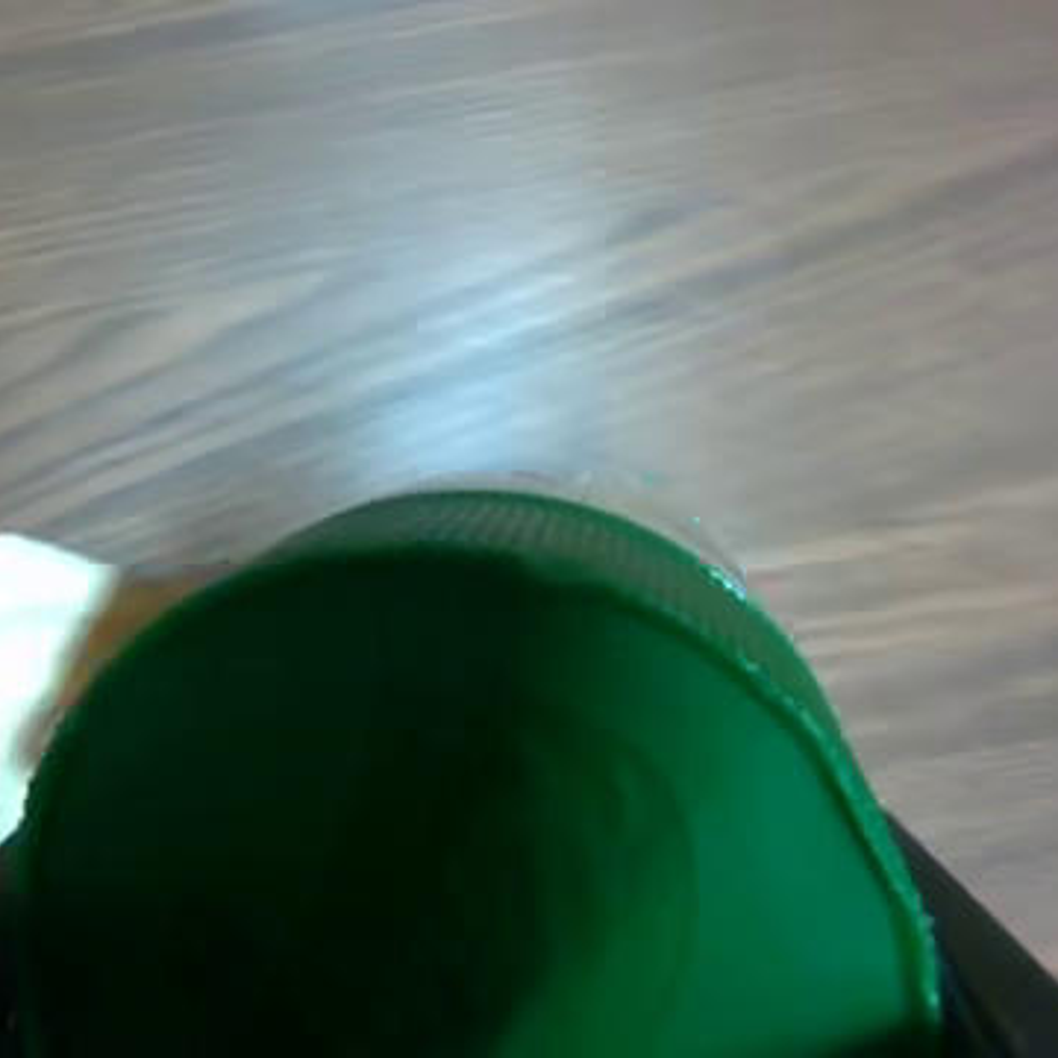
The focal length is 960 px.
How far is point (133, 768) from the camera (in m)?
0.068
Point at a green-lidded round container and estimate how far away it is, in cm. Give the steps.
Location: (454, 812)
Edge pixels: (42, 769), (856, 769)
Size in the image = 856 - 42 = 814 px
Actual size ≈ 5.6 cm
Depth = focal length · actual size / size in the image = 960 · 5.6 / 814 = 6.6 cm
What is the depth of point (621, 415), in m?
0.326
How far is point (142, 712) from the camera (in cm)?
6.7
